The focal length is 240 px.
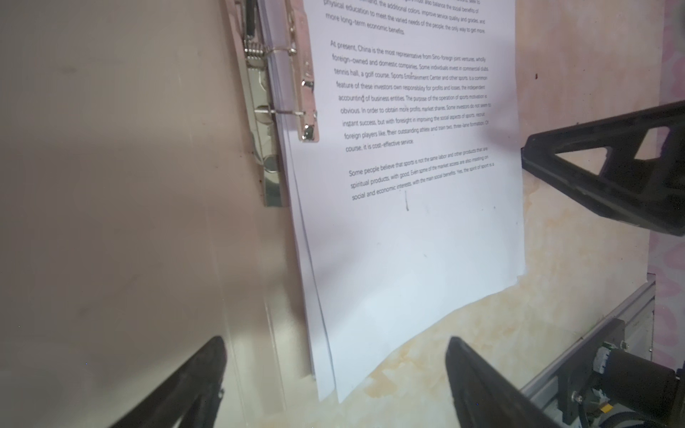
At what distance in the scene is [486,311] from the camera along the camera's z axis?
0.218 m

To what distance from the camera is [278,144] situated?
0.392 ft

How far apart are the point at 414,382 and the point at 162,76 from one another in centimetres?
23.2

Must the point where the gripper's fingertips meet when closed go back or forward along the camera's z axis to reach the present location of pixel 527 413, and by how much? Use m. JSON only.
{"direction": "back", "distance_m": 0.035}

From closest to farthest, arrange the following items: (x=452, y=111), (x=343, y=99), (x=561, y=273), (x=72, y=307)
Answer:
1. (x=72, y=307)
2. (x=343, y=99)
3. (x=452, y=111)
4. (x=561, y=273)

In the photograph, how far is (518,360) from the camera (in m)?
0.254

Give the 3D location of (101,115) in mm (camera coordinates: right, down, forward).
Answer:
(-90, -35, 92)

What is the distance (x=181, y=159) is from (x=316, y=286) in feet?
0.291

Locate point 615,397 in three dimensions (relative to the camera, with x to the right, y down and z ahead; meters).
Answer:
(0.358, 0.220, 0.307)

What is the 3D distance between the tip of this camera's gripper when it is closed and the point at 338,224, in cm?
6.4

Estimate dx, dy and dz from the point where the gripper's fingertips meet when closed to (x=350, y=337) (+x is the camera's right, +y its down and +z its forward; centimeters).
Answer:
(1.1, 2.2, 5.6)

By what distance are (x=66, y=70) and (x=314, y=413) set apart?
0.625 ft

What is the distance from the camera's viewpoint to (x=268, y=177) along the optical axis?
12.0cm

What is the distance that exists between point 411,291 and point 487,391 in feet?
0.335

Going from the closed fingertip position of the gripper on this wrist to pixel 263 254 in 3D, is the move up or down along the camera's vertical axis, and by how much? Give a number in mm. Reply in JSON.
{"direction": "up", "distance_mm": 31}

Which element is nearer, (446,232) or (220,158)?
(220,158)

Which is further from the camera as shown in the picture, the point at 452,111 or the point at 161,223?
the point at 452,111

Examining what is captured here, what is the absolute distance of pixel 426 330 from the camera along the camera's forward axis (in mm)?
184

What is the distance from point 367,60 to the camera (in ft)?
0.464

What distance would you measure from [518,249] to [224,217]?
26.5cm

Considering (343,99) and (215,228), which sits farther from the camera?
(343,99)

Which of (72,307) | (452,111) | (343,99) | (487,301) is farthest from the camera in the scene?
(487,301)

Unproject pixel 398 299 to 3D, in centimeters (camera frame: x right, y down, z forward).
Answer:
(4.3, 5.6, 16.6)

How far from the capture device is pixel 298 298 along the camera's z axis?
0.133m

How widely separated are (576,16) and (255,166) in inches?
15.09

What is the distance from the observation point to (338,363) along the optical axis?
0.482 ft

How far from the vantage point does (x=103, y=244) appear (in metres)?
0.095
